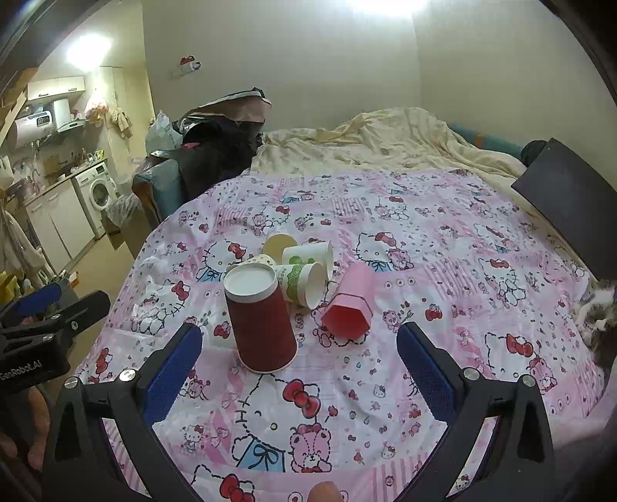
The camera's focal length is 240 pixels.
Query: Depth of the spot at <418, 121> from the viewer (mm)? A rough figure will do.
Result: ~1197 mm
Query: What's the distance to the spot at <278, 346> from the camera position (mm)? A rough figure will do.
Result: ~270 mm
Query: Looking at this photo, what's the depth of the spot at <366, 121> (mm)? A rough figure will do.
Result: ~1280 mm
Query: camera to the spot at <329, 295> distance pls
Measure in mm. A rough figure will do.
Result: ~395 mm
